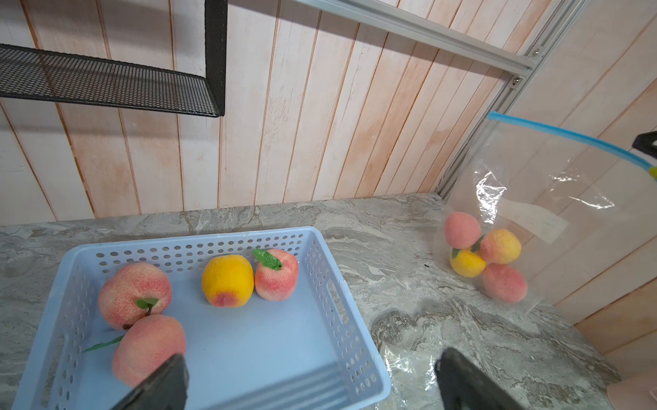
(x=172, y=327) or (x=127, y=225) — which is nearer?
(x=172, y=327)

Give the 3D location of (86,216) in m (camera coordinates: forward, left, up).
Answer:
(0.408, 0.412, -0.017)

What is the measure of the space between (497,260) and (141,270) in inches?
25.20

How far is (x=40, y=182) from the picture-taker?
1.139 feet

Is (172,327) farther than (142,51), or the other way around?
(142,51)

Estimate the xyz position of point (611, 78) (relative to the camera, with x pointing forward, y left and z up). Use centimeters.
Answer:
(55.8, -56.5, 23.6)

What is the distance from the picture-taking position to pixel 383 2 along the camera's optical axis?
415mm

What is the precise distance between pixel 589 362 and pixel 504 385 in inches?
9.86

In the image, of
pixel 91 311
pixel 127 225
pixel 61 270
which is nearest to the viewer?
pixel 61 270

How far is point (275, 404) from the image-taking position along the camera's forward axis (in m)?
0.308

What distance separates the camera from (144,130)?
14.69 inches

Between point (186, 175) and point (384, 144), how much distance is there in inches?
17.32

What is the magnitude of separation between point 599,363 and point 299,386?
62.0 cm

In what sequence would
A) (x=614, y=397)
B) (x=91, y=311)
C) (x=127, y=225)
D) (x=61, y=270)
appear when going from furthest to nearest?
(x=614, y=397)
(x=127, y=225)
(x=91, y=311)
(x=61, y=270)

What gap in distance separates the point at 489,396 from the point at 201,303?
0.391 metres

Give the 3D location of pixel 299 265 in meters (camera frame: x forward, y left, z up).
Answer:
(0.475, 0.056, -0.107)

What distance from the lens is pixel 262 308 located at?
0.391 metres

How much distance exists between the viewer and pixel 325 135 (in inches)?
21.41

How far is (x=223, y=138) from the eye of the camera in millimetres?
443

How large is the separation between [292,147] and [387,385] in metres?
0.408

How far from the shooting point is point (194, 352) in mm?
320

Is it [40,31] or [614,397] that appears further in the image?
[614,397]

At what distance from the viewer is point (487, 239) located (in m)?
0.555
